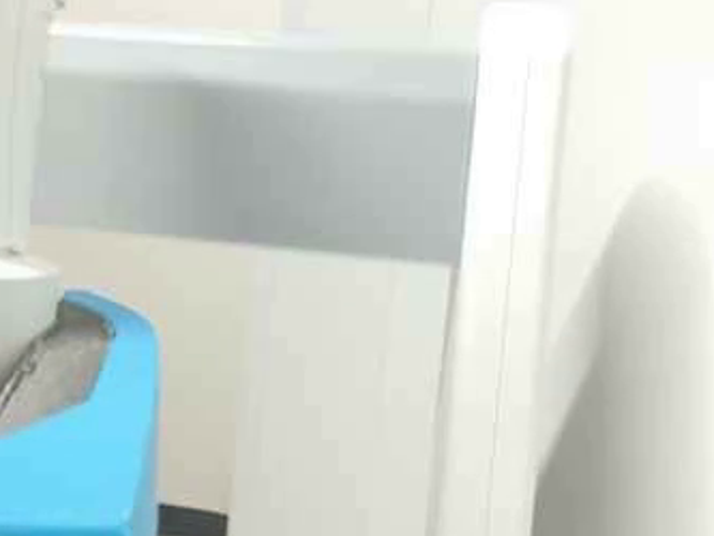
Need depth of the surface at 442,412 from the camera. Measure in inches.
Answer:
9.0 inches
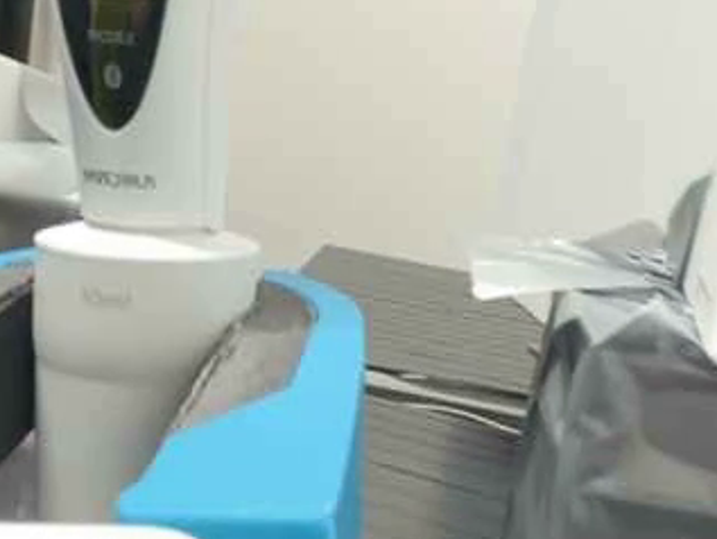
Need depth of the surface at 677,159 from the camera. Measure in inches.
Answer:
15.2 inches
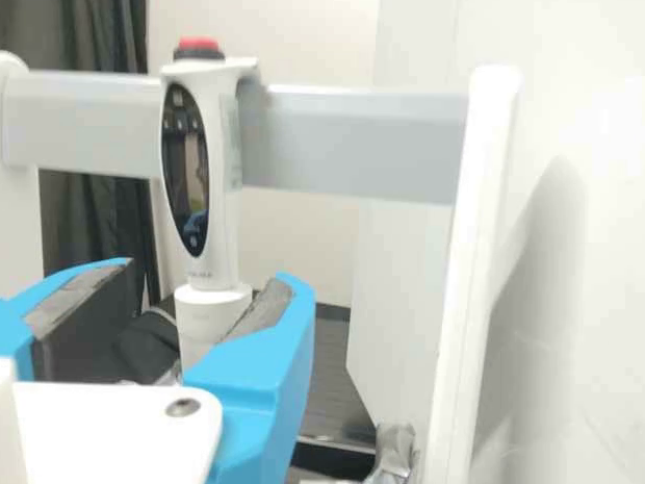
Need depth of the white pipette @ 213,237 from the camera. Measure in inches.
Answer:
8.7 inches
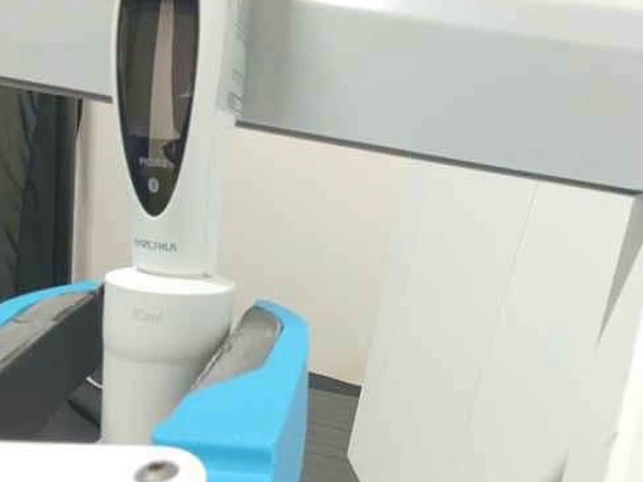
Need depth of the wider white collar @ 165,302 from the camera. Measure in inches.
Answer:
4.5 inches
